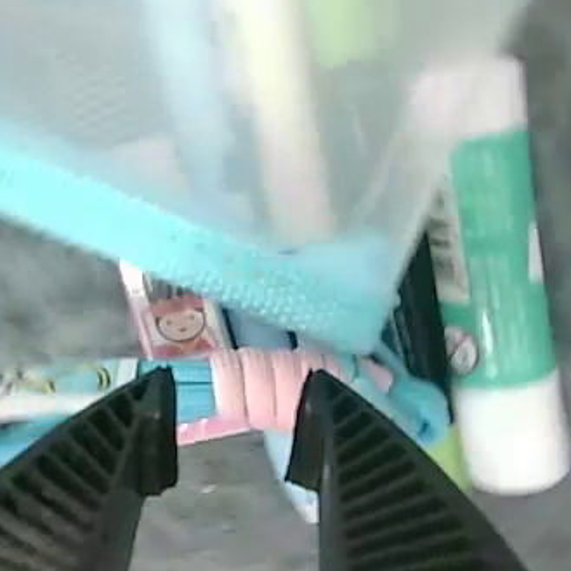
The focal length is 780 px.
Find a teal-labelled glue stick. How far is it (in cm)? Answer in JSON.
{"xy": [483, 231], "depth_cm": 13.8}
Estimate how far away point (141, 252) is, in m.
0.137
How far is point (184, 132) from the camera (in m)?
0.158
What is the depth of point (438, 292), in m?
0.149
